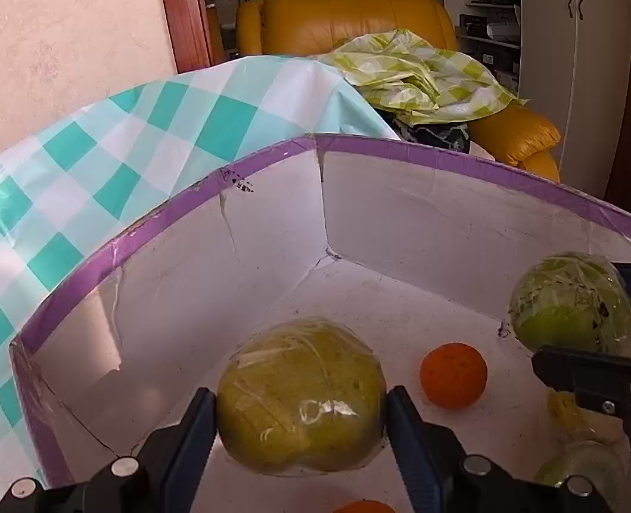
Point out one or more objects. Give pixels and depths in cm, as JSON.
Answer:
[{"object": "counter", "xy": [78, 163], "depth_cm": 38.3}, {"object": "glossy checked worktop", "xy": [6, 245], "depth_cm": 32.4}, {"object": "white cardboard box", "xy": [423, 210], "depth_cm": 25.2}]

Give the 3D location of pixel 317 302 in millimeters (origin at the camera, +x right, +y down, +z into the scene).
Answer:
(2, 36, 281)

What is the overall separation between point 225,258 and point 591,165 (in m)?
1.918

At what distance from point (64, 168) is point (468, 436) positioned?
0.499m

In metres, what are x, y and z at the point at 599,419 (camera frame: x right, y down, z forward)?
(0.162, 0.084, 0.145)

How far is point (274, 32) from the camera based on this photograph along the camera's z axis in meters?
1.126

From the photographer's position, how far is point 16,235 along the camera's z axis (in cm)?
33.3

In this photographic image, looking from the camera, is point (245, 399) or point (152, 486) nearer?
point (152, 486)

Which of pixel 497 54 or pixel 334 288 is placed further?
pixel 497 54

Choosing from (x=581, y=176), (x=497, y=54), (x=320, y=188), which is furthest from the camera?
(x=497, y=54)

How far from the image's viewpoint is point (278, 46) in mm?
1139

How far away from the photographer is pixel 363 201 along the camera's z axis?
0.276 m

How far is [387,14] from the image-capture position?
1.096 m

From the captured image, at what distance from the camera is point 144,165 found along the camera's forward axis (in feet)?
1.219

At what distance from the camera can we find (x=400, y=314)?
0.268 m

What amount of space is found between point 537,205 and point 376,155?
0.113 m

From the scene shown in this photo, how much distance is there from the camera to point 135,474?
0.065 meters

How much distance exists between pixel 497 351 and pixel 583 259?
0.137 metres
